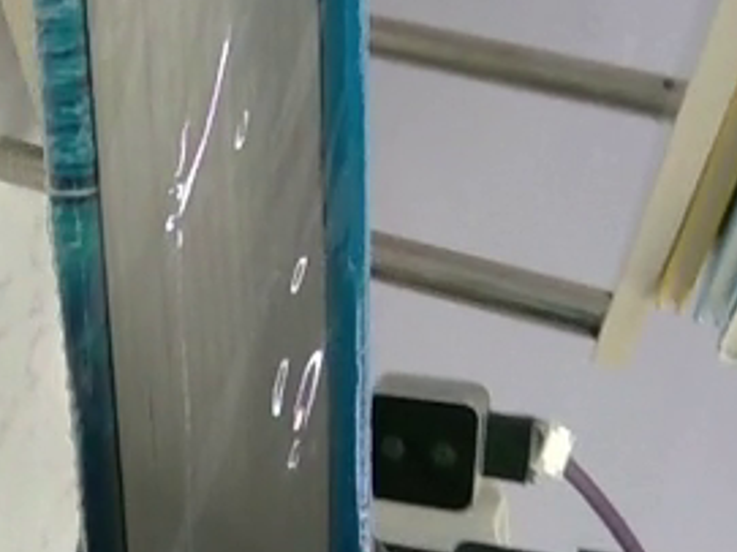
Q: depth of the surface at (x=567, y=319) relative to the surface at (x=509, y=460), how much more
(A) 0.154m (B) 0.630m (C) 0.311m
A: (A) 0.154m
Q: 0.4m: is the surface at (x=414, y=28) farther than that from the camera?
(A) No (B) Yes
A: (B) Yes
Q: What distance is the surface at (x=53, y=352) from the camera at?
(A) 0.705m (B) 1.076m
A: (A) 0.705m
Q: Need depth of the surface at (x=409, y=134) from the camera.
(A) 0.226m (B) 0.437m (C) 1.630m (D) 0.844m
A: (D) 0.844m
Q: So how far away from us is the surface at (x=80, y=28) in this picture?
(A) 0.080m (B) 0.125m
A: (A) 0.080m
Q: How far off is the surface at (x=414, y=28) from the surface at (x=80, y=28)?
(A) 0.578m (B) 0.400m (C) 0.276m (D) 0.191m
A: (A) 0.578m
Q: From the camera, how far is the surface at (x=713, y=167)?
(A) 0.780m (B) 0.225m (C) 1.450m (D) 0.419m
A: (D) 0.419m
